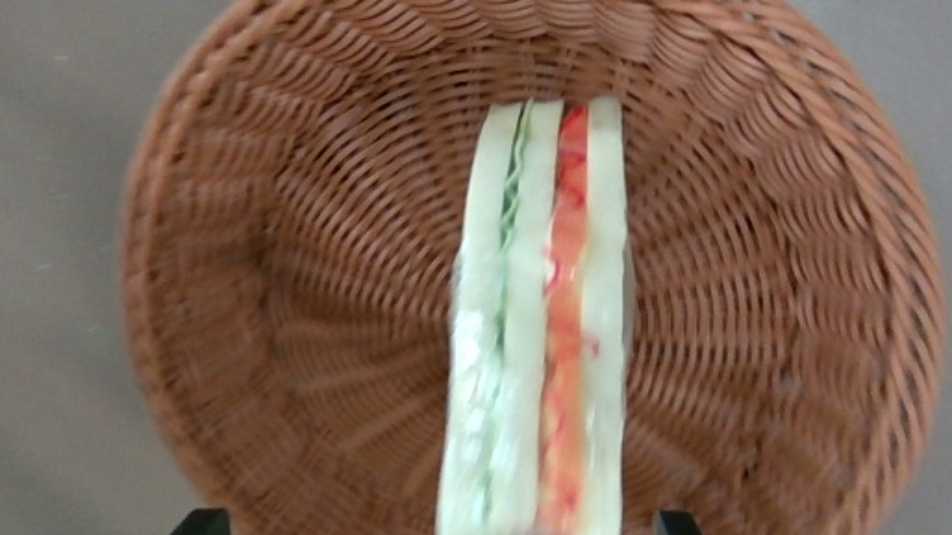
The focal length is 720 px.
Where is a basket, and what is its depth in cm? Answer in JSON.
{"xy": [275, 208], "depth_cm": 29.9}
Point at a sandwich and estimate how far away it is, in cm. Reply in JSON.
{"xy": [534, 337], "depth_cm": 20.6}
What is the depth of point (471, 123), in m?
0.270
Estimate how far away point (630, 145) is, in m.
0.265
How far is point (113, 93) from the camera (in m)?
0.305
